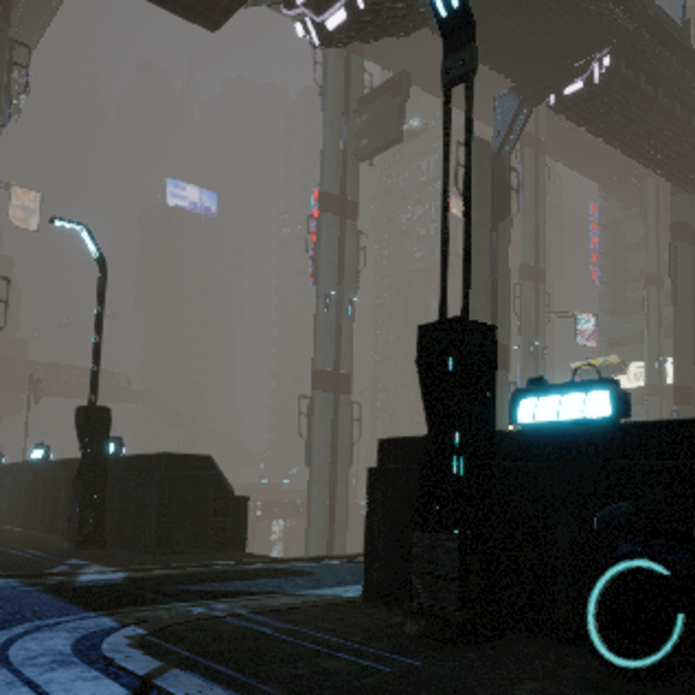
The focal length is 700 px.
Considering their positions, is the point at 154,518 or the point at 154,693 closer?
the point at 154,693

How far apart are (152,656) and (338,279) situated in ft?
101

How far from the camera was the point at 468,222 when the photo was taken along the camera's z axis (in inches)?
273

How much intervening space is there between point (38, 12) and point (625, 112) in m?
36.5

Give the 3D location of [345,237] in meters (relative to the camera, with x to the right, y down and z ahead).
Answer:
(0.15, -5.43, 36.71)

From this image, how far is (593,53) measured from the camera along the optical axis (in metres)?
25.4

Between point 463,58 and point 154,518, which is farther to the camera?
point 154,518

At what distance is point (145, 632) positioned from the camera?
6.53 metres

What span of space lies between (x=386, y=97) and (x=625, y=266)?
40145 mm

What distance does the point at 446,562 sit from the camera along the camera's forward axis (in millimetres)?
6207

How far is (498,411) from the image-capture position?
26.4 meters

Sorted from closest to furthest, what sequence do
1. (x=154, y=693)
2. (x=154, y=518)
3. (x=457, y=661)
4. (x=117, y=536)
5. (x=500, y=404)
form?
(x=154, y=693) < (x=457, y=661) < (x=154, y=518) < (x=117, y=536) < (x=500, y=404)

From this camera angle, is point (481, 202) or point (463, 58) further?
point (481, 202)

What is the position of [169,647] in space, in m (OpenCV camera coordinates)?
(-1.47, 2.56, 6.00)

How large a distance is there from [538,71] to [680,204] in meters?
15.1

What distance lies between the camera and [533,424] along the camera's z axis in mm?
6757

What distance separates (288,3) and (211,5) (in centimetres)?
264

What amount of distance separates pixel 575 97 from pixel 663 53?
361cm

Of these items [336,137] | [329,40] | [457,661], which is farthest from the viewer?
[336,137]

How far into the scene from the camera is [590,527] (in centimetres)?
585

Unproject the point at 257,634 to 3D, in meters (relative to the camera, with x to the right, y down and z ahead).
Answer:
(-0.81, 2.69, 6.49)

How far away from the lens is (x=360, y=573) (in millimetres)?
11190

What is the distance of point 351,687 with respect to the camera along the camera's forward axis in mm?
4706
